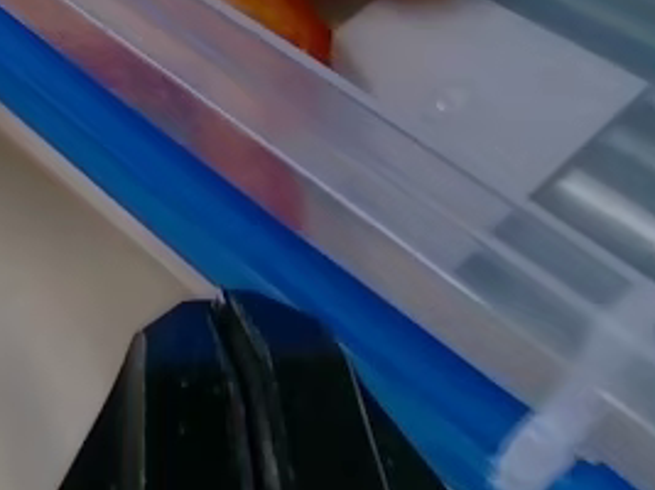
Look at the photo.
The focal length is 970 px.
### Which is nearest the camera out of the blue strip at pixel (x=258, y=251) and point (x=332, y=20)?
It's the blue strip at pixel (x=258, y=251).

### In this picture, how far from the camera is point (x=302, y=432), in centimeters?
Roughly 6.9cm.

### What's the distance from my viewpoint to point (x=428, y=422), in centimeters?
Depth: 9.6cm.

